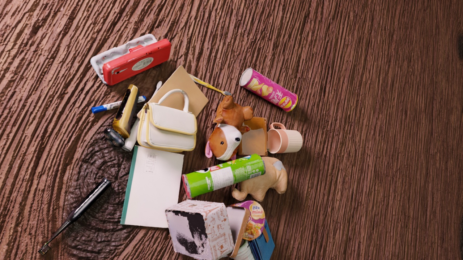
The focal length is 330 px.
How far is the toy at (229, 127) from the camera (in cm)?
100.9
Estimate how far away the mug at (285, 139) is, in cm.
115.0
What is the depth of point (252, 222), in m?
0.946
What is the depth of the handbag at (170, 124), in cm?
91.2
